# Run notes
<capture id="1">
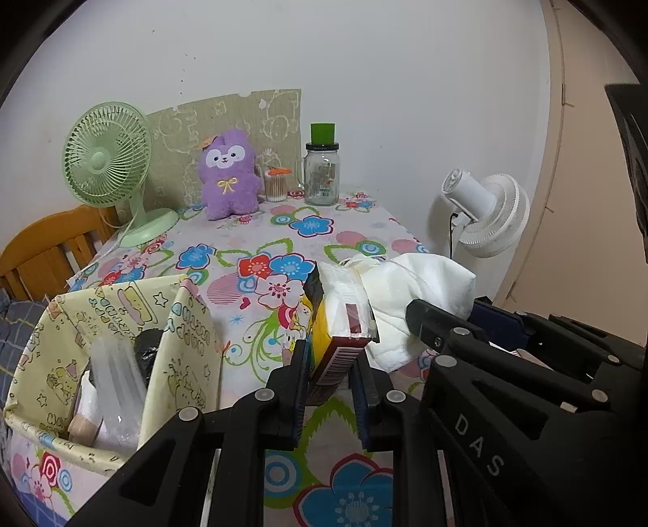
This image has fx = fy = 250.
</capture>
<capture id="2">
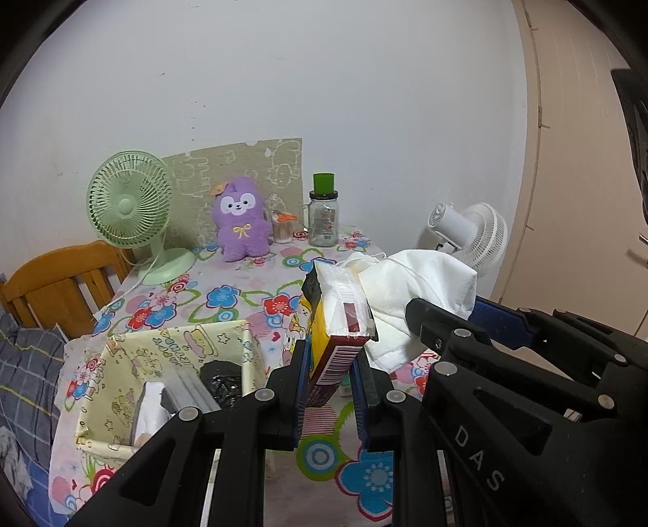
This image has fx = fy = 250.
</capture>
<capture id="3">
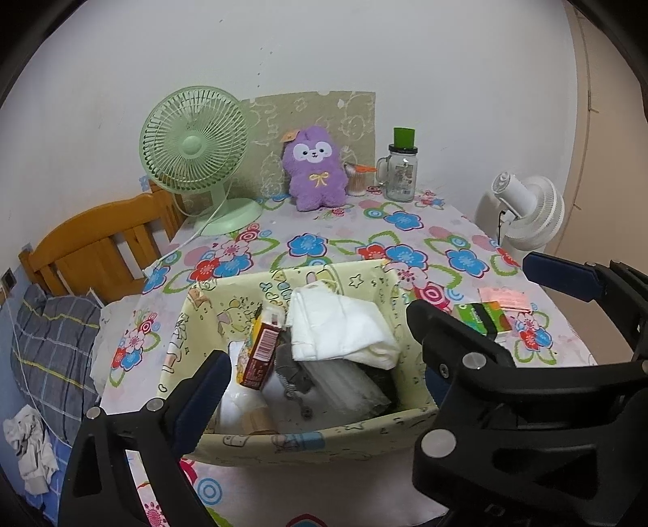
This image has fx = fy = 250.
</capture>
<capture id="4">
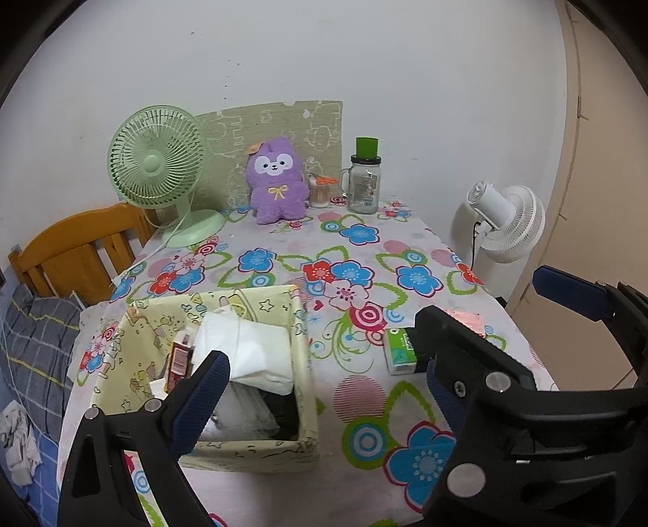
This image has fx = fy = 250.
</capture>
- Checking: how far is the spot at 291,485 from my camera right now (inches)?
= 6.7
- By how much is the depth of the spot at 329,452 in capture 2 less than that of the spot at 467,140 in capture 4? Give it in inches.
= 16.2
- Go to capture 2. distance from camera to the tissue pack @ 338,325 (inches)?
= 3.8
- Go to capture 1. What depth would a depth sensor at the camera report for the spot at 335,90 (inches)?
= 19.6
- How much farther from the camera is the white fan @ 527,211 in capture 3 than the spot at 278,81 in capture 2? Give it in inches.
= 4.0
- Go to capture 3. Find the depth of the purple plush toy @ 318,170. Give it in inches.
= 20.5
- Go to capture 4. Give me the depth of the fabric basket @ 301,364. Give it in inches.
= 6.8
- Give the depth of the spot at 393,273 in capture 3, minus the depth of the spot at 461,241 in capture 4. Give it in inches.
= -26.8
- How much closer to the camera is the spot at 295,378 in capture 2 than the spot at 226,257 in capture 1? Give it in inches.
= 11.3
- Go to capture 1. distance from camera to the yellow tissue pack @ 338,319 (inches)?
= 3.8
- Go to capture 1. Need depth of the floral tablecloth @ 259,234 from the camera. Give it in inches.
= 17.0
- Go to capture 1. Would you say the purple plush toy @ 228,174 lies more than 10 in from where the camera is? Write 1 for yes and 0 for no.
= 1
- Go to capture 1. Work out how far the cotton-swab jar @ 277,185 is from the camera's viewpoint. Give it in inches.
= 21.4
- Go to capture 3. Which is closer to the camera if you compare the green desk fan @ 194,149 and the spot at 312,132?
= green desk fan @ 194,149
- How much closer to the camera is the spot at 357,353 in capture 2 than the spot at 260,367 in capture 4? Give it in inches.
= 3.4
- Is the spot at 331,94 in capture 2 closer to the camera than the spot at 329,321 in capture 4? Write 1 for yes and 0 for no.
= 0
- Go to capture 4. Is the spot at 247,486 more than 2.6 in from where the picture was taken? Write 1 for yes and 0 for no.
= 1
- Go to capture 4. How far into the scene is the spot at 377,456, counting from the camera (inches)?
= 7.6
